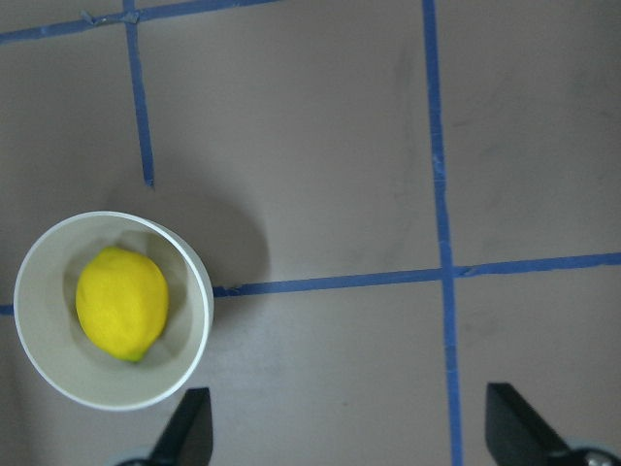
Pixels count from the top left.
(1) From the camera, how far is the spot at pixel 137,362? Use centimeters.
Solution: Approx. 38.5 centimeters
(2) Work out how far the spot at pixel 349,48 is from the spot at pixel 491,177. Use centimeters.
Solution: Approx. 15.4 centimeters
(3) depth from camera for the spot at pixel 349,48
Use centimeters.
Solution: Approx. 36.1 centimeters
